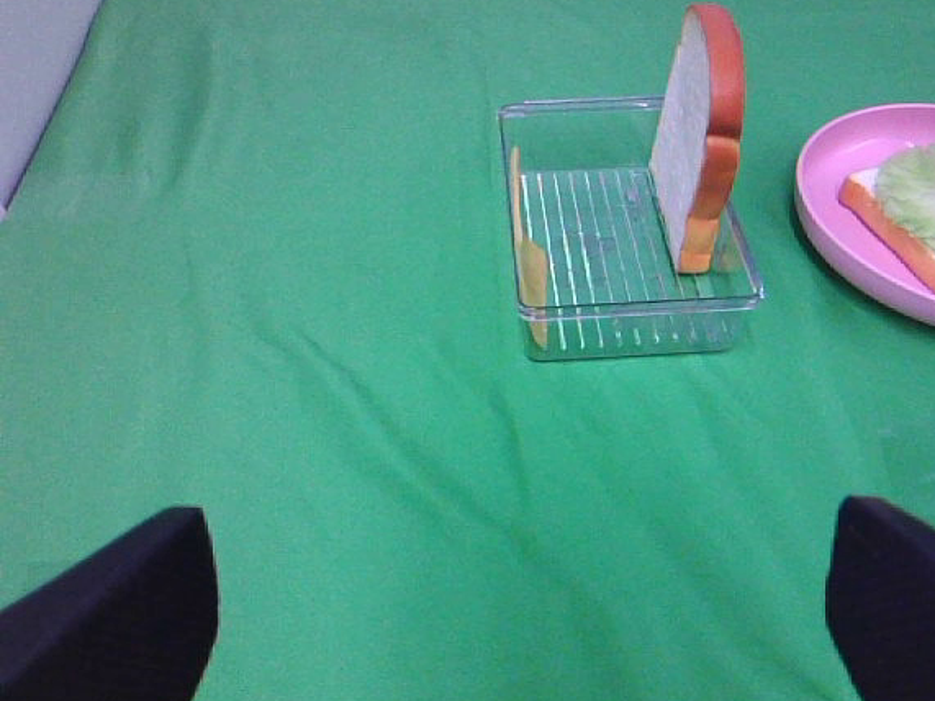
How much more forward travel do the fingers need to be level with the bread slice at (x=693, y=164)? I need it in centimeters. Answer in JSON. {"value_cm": 36.1}
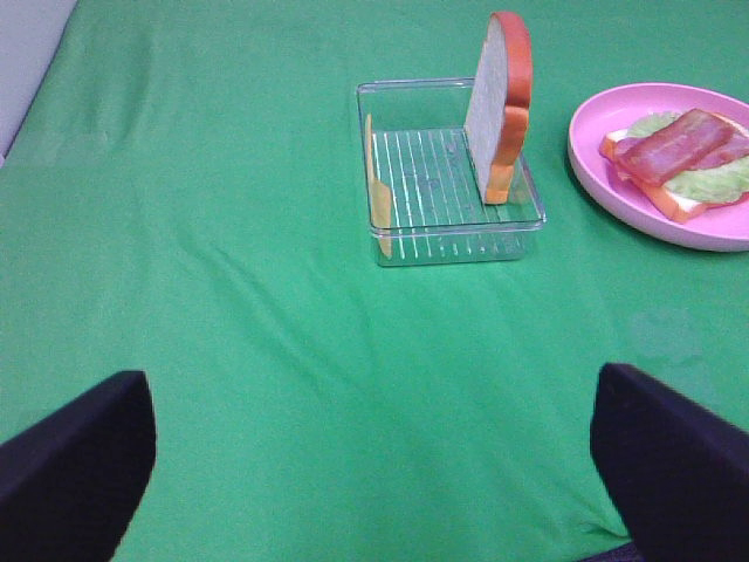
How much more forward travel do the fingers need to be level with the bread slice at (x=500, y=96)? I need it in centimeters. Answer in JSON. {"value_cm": 35.7}
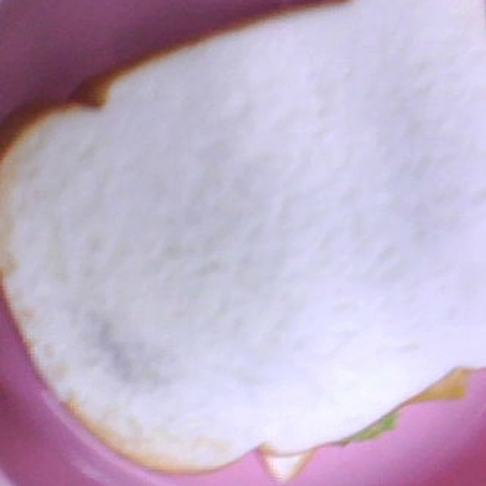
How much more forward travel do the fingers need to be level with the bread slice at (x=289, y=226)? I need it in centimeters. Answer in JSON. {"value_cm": 8.5}
